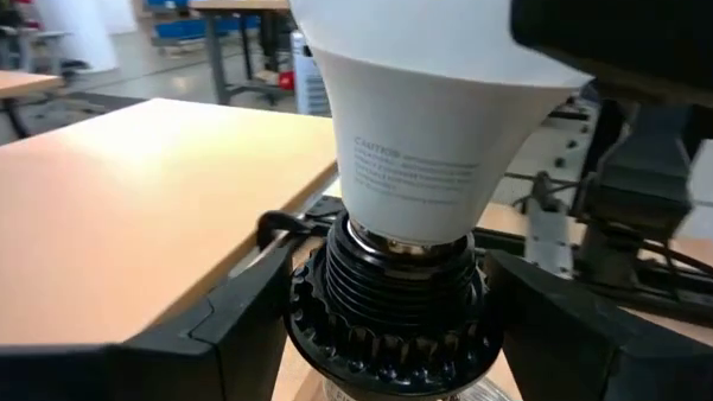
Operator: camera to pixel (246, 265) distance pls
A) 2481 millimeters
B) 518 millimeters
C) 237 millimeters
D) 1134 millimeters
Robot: B
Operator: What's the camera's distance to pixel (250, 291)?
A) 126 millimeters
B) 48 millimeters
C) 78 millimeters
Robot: C
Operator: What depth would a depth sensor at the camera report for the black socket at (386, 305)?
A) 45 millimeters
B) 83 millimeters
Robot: B
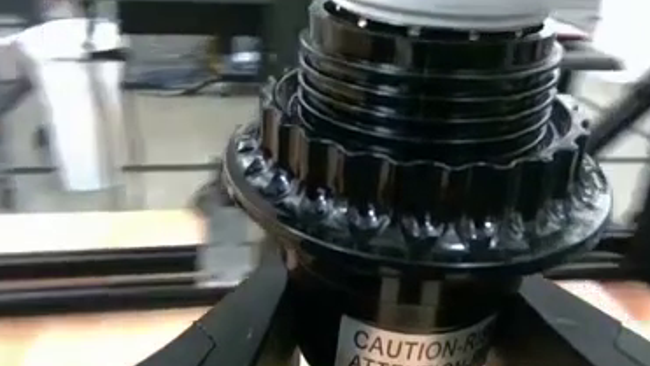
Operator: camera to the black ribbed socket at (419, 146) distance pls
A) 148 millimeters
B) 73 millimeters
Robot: B
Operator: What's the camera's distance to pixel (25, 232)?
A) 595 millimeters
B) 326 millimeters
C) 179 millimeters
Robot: A
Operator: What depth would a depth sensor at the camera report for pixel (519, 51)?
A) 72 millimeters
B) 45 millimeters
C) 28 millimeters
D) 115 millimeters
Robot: A
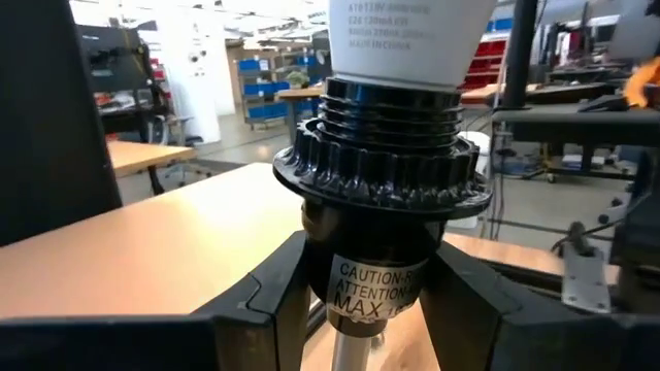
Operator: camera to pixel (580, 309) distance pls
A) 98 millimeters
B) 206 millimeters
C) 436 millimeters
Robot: C
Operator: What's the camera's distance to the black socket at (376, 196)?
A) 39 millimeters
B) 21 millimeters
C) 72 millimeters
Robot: C
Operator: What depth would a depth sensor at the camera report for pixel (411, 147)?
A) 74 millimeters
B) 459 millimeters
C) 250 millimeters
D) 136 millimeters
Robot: A
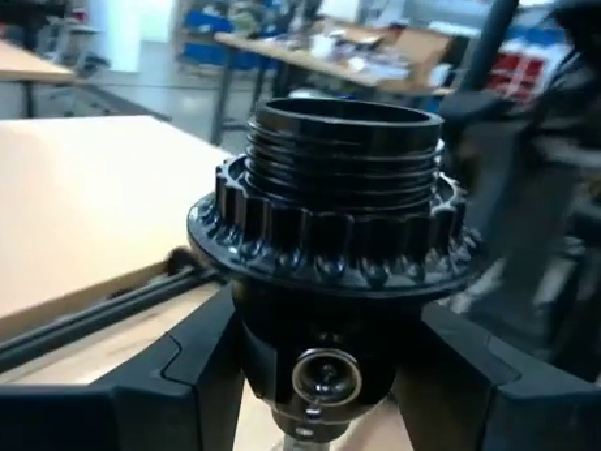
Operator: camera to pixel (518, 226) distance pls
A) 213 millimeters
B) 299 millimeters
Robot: A
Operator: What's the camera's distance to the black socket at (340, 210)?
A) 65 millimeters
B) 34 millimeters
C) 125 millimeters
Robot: A
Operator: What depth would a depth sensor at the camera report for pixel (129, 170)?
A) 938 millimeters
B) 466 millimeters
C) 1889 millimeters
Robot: A
